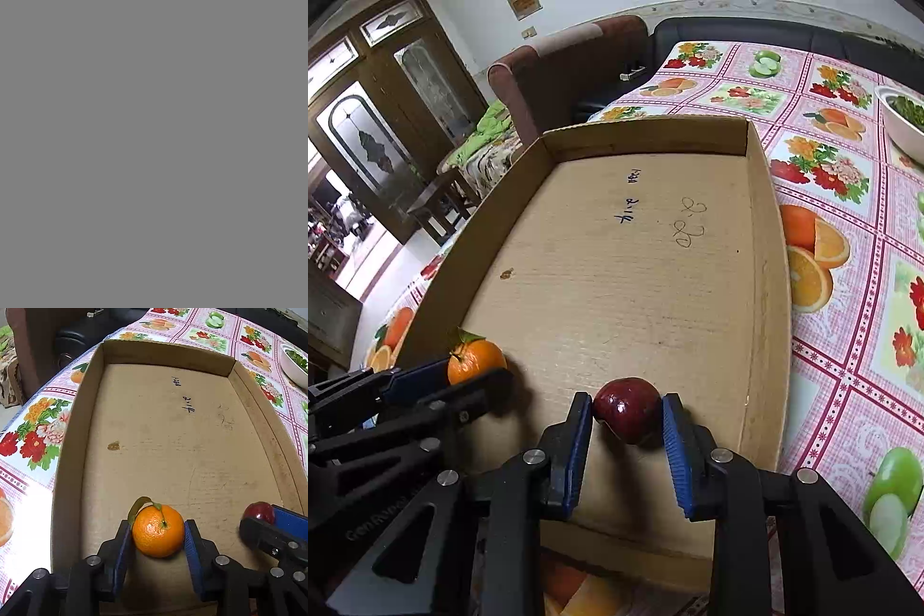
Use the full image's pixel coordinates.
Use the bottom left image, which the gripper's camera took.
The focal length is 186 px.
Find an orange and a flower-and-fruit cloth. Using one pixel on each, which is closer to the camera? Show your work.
Orange: at (157, 536), depth ~ 10.1 cm
Flower-and-fruit cloth: at (24, 442), depth ~ 15.2 cm
Comparison: 10.1 < 15.2
Closer: orange
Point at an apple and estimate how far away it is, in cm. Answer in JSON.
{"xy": [258, 510], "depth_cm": 13.0}
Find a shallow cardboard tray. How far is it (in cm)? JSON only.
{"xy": [166, 430], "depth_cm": 17.7}
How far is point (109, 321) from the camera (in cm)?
97.4
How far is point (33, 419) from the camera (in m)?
0.166
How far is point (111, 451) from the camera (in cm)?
15.8
